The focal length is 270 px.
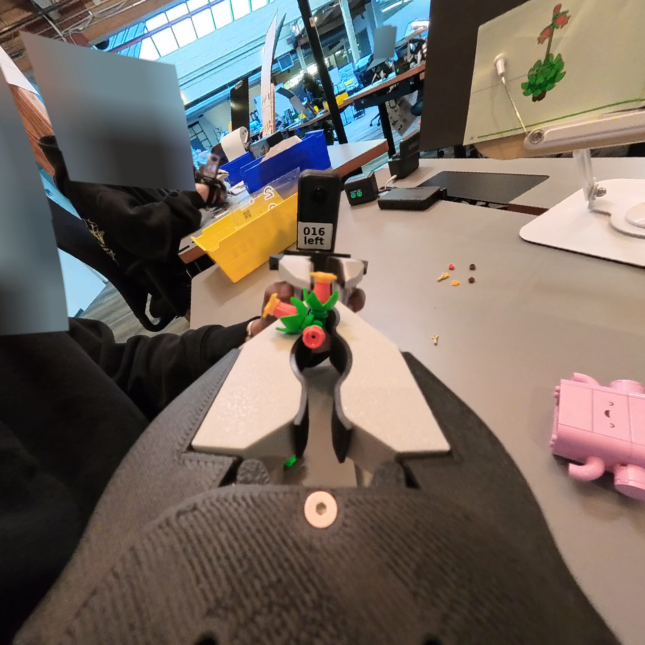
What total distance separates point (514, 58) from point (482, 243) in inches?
7.97

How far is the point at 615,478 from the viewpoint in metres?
0.160

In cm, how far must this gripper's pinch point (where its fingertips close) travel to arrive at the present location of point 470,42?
34.4

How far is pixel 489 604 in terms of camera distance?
40 millimetres

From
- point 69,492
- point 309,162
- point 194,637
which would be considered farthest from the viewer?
point 309,162

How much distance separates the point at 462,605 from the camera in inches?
1.56

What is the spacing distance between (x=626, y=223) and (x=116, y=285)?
138.9cm

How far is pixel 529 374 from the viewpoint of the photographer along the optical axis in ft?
0.788

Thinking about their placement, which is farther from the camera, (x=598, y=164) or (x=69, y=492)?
(x=598, y=164)

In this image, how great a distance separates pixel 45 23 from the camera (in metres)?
3.711

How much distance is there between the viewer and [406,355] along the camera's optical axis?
93 millimetres

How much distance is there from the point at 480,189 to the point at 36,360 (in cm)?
70.9

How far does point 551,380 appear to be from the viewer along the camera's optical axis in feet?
0.753

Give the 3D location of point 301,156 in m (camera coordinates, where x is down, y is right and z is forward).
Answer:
(-0.520, -0.065, 0.845)

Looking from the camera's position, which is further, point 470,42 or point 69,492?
point 470,42

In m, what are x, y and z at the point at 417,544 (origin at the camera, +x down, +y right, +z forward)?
(0.037, 0.016, 0.046)

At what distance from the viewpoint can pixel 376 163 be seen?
9.619 ft

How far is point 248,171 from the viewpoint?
835 millimetres

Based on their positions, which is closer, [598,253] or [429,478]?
[429,478]

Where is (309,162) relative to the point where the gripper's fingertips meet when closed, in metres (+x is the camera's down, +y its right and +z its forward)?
(-0.497, -0.040, 0.713)

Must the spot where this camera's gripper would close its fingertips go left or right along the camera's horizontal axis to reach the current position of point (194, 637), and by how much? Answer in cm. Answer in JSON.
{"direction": "left", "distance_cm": 1.7}

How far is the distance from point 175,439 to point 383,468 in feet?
0.163

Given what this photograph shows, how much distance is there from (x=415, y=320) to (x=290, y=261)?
20.1 cm

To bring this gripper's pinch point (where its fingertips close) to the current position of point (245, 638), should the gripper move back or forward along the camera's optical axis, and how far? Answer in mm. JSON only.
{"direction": "back", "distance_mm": 116}

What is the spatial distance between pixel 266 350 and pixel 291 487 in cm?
4.9

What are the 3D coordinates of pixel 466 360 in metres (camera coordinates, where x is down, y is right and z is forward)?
(0.039, 0.145, 0.274)

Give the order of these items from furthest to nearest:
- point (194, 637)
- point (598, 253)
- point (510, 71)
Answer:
1. point (598, 253)
2. point (510, 71)
3. point (194, 637)
